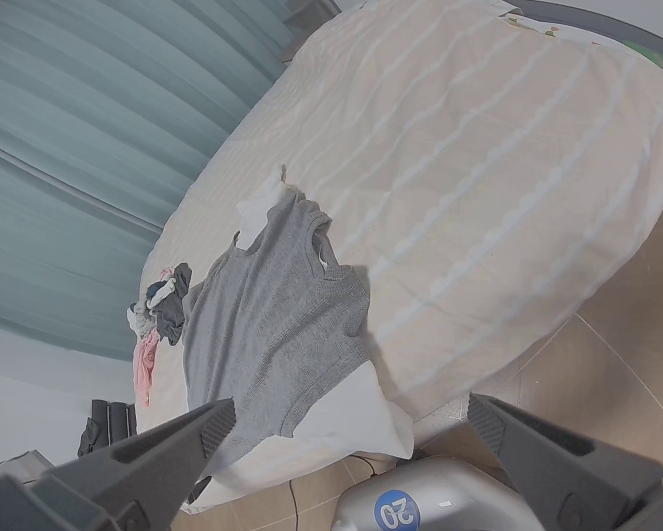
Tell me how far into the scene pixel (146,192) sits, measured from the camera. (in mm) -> 1404 millimeters
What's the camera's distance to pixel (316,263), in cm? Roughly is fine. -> 41 centimeters
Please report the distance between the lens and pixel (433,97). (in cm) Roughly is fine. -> 36 centimeters
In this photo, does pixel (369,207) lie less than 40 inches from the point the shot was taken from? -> Yes
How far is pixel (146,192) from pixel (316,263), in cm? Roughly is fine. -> 163 centimeters
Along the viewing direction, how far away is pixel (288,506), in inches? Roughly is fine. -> 28 inches
